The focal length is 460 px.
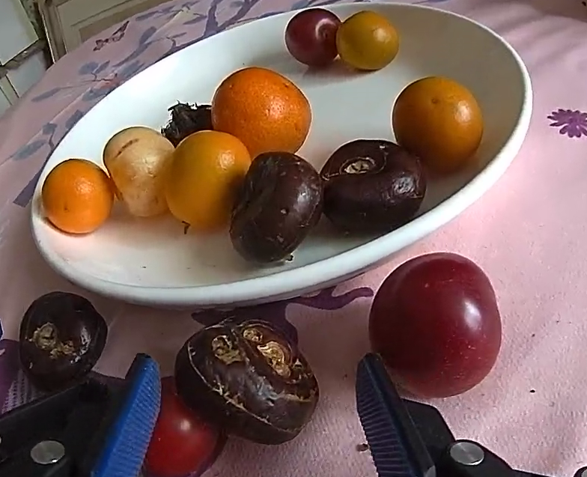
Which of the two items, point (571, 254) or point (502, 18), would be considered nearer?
point (571, 254)

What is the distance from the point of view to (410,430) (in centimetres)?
8.3

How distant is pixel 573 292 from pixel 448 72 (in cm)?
14.4

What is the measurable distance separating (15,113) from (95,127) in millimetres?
266

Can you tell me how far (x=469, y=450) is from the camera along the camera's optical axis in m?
0.075

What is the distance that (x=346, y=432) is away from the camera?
129mm

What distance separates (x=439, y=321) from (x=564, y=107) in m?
0.166

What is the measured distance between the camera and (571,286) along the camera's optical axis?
0.139 meters

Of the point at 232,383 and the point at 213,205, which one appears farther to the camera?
the point at 213,205

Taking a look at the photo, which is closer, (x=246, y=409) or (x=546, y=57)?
(x=246, y=409)

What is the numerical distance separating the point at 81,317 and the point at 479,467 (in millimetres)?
154

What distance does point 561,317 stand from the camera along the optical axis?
0.434 feet

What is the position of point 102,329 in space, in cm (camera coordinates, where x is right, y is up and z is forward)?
(-7.7, -3.7, 17.4)

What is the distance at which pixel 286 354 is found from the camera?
0.125 metres

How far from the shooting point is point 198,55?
307 millimetres

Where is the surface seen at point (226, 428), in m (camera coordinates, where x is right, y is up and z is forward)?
(-0.018, -0.051, 0.117)

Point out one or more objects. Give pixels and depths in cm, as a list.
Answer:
- dark brown fruit [62, 341]: 16.2 cm
- red tomato [182, 438]: 11.8 cm
- red plum [436, 326]: 11.2 cm
- white plate [504, 142]: 14.5 cm

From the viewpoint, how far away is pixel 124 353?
173mm
